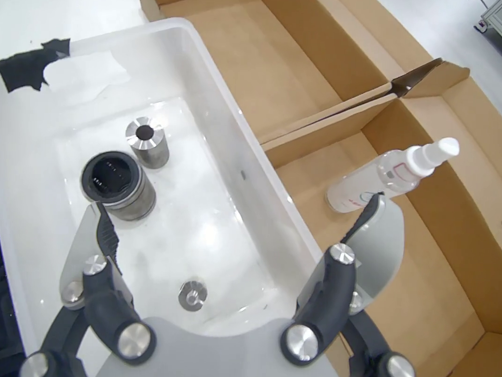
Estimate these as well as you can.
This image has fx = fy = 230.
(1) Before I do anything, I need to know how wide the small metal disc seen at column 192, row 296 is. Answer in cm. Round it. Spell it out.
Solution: Two centimetres
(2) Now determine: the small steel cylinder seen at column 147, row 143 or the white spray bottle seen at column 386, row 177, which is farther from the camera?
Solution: The small steel cylinder
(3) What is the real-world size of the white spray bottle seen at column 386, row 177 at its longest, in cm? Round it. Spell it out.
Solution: Fourteen centimetres
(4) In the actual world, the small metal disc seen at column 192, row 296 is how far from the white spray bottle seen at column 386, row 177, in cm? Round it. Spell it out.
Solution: Nineteen centimetres
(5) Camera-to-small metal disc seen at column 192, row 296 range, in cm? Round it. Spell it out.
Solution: Eighteen centimetres
